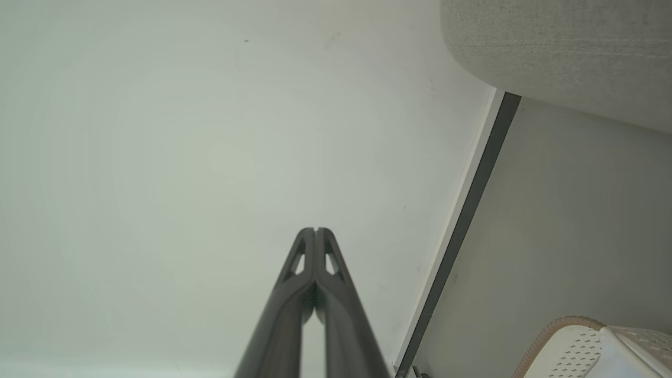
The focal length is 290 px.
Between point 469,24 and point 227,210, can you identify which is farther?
point 227,210

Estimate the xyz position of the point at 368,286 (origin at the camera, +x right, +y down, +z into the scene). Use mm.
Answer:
(95, 292, 853)

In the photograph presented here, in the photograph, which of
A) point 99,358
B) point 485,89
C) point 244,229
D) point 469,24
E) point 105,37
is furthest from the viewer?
point 99,358

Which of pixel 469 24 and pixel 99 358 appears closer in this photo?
pixel 469 24

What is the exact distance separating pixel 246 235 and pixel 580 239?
2.271 feet

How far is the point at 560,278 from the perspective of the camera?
0.525 metres

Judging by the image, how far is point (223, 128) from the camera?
61.8cm

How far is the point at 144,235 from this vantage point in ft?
2.289

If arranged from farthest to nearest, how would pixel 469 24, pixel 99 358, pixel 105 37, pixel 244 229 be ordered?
1. pixel 99 358
2. pixel 244 229
3. pixel 105 37
4. pixel 469 24

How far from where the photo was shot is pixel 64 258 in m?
0.691

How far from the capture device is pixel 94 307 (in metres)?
0.770

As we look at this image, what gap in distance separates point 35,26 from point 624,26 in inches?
31.60

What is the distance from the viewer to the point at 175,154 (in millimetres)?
627

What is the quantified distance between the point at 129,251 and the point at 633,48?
0.924 m

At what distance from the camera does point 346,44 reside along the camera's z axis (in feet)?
1.906

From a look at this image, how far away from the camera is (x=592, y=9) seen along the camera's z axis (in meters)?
0.178

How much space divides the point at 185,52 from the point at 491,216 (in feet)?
2.487

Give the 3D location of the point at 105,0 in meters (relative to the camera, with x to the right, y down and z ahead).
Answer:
(-0.404, -0.332, 0.498)

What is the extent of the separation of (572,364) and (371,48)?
623 millimetres

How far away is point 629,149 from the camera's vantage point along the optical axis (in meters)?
0.443

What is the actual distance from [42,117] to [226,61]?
0.402m

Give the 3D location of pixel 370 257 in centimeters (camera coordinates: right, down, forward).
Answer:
(9.5, 19.1, 80.8)

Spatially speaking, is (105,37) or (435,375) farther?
(435,375)
